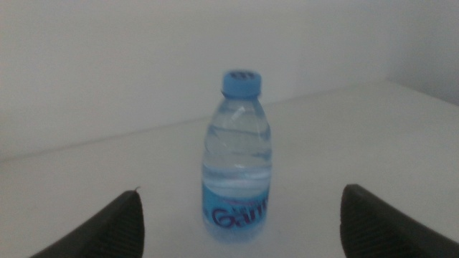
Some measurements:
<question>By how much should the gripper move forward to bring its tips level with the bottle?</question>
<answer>Estimated 5.3 in.</answer>
